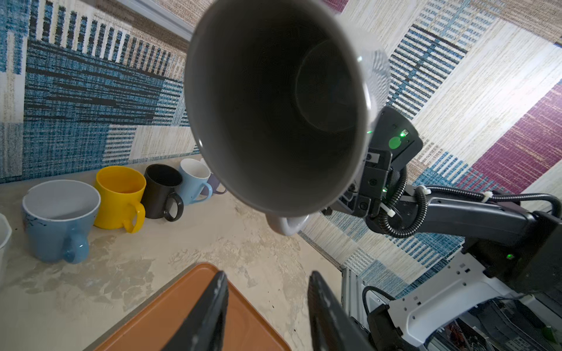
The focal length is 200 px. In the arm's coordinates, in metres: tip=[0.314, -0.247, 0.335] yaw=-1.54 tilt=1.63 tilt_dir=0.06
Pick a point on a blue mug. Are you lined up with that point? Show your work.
Blue mug: at (59, 204)
Spot straight below the gripper: (268, 283)
Error right in the picture ≈ -0.256 m
Error up in the picture ≈ 0.212 m
Picture right, in the arm's axes = (cos(yaw), sin(yaw)) = (cos(-1.54), sin(-1.54)) = (0.031, -1.000)
Picture up, in the arm's axes = (-sin(yaw), cos(yaw)) = (1.000, 0.031)
Move = error right × picture right + error up × picture up = -0.256 × (0.031, -1.000) + 0.212 × (1.000, 0.031) = (0.204, 0.263) m
Goal = tip + move = (0.314, -0.247) + (0.204, 0.263) = (0.518, 0.016) m
Distance to move = √(0.204² + 0.263²) = 0.333 m
Lined up (within 0.02 m)? 0.333 ≥ 0.02, so no
